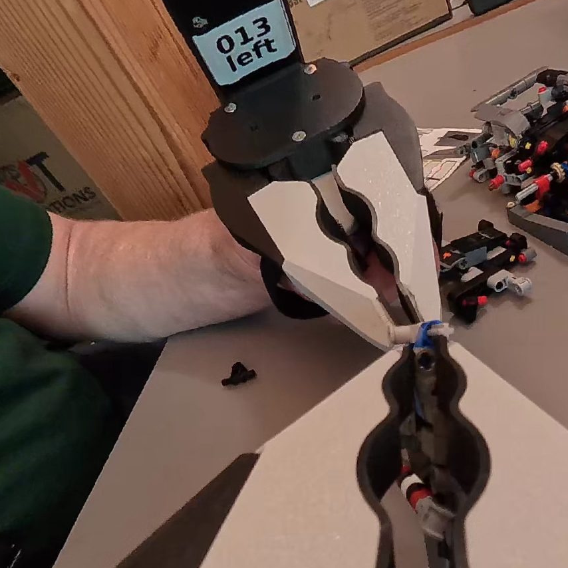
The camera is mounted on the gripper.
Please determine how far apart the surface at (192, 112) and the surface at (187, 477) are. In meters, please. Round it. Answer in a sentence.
Taking depth into account, the surface at (192, 112) and the surface at (187, 477) are 0.68 m apart.
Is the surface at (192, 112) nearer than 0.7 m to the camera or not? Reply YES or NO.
NO
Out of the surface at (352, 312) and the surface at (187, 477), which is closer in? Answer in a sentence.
The surface at (352, 312) and the surface at (187, 477) differ in depth, and the closer of them is the surface at (352, 312).
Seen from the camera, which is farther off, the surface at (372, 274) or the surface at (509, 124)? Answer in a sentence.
Of the surface at (372, 274) and the surface at (509, 124), the camera is farther from the surface at (509, 124).
